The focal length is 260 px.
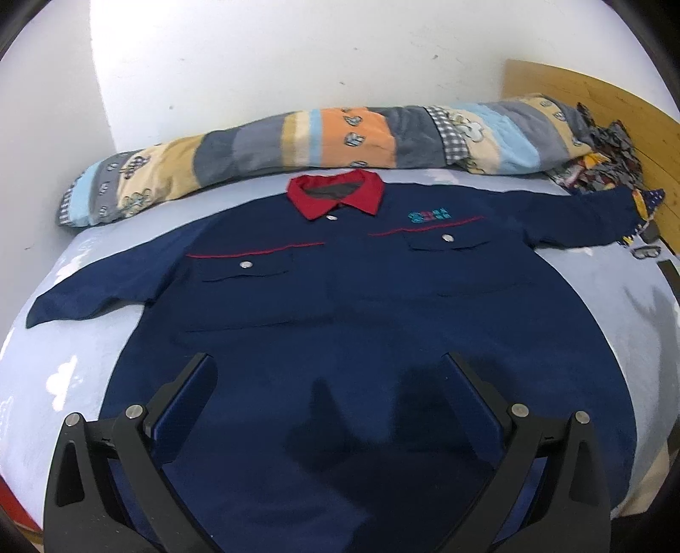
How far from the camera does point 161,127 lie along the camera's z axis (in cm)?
83.6

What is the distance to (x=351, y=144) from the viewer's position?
0.522 metres

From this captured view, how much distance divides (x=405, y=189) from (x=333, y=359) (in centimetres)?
35.9

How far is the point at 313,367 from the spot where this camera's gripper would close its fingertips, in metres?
0.088

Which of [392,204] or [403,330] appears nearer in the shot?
[403,330]

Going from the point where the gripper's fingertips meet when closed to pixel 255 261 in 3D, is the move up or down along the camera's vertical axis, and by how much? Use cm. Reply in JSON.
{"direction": "up", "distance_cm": 5.6}

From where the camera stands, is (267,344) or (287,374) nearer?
(287,374)

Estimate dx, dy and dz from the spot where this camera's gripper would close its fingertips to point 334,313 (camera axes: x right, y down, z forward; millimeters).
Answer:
(8, 0, 123)

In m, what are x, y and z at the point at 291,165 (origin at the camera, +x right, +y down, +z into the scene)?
(-0.080, -0.257, 0.557)

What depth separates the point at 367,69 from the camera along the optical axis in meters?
0.796

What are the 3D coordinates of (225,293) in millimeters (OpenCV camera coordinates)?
(-118, 18, 292)

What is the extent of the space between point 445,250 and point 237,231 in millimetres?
306

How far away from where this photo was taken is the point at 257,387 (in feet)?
0.644

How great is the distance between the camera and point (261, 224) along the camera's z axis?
15.82 inches

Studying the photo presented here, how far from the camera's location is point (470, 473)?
121 millimetres

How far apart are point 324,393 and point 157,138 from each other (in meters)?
1.237

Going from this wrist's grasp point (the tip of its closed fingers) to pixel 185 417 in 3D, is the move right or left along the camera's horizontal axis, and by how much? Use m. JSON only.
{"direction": "left", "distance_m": 0.050}

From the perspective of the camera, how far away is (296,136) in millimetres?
517

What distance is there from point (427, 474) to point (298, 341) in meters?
0.156

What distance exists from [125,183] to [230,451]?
0.721 m

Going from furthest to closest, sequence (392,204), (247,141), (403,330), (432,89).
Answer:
(432,89) → (247,141) → (392,204) → (403,330)

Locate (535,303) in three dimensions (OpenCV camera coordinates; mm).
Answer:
(230, 28, 220)

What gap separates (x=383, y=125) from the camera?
1.716 ft

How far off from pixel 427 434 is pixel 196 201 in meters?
0.619

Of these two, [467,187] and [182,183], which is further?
[182,183]

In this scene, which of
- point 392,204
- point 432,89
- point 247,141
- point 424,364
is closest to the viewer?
point 424,364

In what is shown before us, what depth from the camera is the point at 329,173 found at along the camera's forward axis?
55.5 centimetres
